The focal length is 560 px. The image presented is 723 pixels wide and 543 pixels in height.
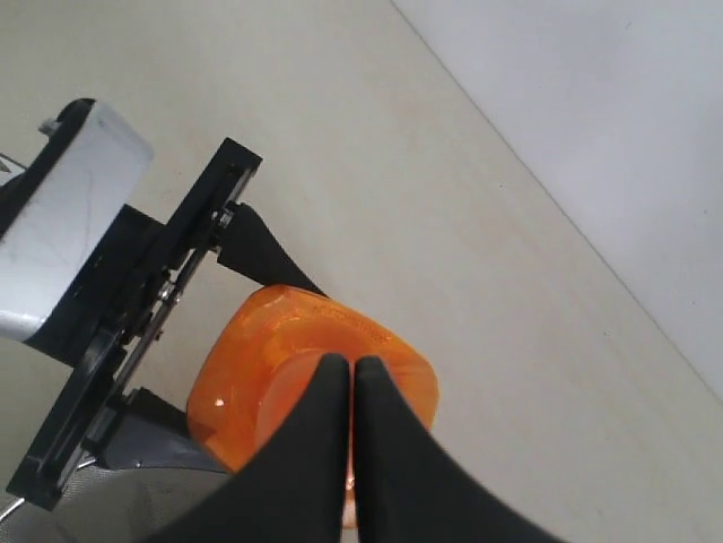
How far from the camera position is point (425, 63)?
61.7 cm

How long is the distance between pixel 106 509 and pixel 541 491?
0.932ft

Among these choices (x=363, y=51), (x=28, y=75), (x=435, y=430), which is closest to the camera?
(x=435, y=430)

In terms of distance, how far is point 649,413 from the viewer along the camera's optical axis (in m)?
0.44

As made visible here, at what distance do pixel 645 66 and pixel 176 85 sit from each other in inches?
16.12

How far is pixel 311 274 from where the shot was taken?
45.7 centimetres

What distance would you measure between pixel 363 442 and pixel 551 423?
0.38m

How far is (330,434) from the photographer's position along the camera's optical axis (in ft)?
0.28

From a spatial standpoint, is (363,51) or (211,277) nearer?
(211,277)

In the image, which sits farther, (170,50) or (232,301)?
(170,50)

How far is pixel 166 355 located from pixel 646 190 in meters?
0.39

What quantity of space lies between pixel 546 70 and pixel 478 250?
6.66 inches

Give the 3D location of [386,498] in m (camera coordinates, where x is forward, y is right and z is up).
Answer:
(0.068, 0.003, -0.030)

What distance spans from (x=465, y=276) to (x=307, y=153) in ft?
0.61

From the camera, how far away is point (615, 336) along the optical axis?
0.47m

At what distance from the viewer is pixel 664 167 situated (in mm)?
426

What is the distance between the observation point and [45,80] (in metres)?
0.52

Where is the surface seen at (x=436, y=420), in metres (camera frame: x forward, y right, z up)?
(0.413, 0.057, -0.128)

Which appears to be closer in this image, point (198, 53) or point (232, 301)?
point (232, 301)

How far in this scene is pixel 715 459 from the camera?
429mm

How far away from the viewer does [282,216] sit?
0.48 meters

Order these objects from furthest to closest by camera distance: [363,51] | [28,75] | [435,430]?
[363,51] → [28,75] → [435,430]

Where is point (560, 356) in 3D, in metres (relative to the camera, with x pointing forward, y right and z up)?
(0.456, 0.163, -0.089)
